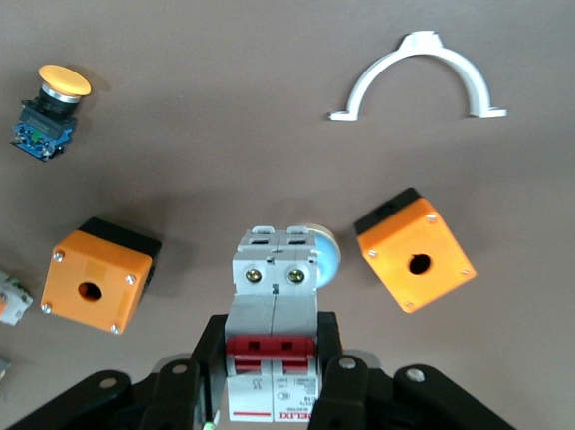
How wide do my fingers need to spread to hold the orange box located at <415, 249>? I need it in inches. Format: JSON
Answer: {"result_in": 2.9}
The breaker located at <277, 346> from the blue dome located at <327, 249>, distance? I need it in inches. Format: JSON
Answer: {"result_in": 9.2}
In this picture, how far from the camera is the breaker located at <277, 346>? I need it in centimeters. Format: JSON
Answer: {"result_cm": 13.8}
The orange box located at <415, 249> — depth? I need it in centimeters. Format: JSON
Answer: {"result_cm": 33.1}
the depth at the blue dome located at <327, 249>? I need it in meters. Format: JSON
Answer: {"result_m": 0.370}
